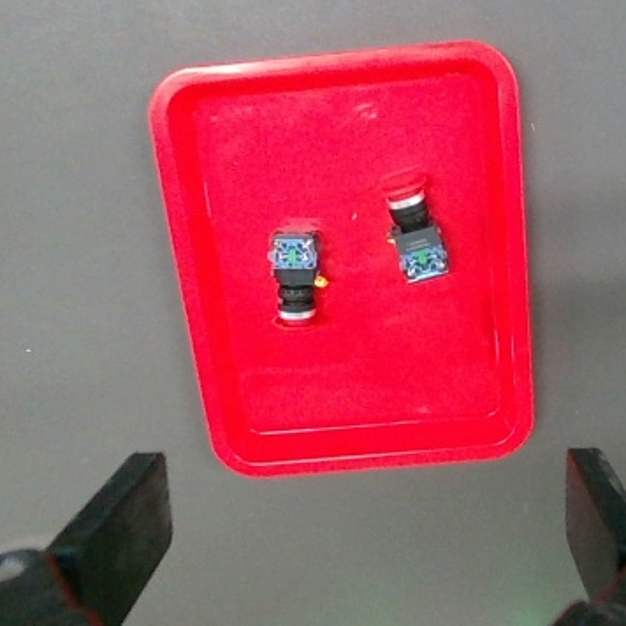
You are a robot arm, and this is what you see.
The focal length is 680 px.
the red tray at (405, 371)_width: 26.7 centimeters
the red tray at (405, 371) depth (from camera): 56.9 centimeters
